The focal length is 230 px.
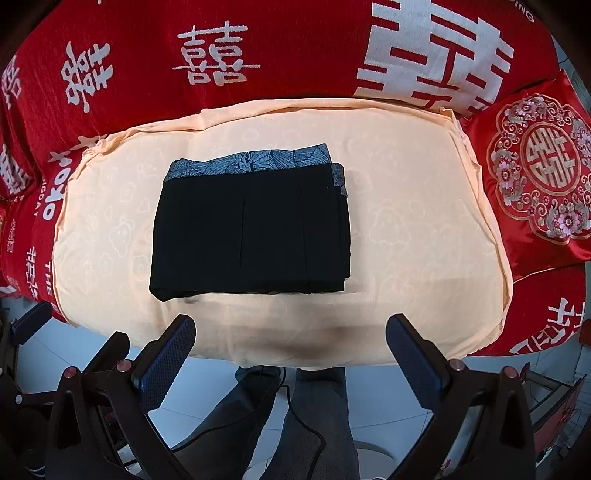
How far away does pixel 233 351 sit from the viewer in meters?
0.355

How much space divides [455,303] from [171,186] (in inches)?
19.64

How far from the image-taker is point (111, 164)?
412 mm

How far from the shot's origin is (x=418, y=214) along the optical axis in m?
0.337

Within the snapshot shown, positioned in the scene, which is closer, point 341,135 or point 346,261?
point 346,261

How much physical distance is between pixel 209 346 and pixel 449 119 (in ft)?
2.281

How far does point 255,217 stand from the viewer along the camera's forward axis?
278mm

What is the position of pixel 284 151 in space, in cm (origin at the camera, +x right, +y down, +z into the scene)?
(-0.7, -13.3, 28.2)

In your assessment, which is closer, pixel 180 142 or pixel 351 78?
pixel 351 78

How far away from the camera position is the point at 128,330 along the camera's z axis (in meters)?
0.364

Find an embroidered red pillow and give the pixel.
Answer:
[539, 177]

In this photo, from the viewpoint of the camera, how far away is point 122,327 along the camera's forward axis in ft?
1.190

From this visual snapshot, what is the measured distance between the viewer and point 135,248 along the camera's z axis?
0.373m

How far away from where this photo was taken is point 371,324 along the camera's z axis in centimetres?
32.1

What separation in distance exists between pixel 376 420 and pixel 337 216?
98.2 centimetres

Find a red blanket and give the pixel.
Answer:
[296, 48]

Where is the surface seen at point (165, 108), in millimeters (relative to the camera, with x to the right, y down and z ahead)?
(-288, -334, 390)

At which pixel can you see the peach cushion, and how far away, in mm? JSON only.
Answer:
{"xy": [406, 229], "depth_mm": 335}

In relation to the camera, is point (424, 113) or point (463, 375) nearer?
point (463, 375)

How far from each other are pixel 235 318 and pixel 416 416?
41.08 inches
